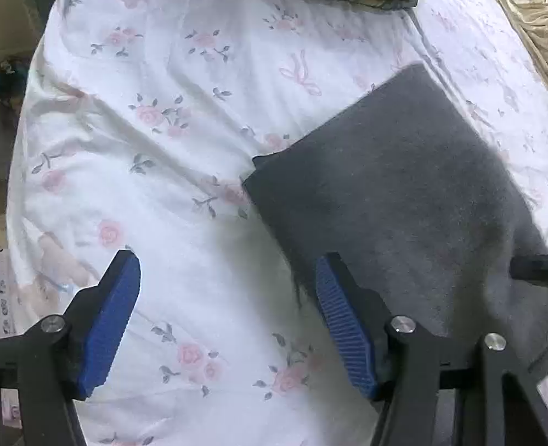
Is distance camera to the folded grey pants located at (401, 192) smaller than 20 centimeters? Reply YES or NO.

NO

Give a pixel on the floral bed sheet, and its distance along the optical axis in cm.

(170, 82), 27.2 centimeters

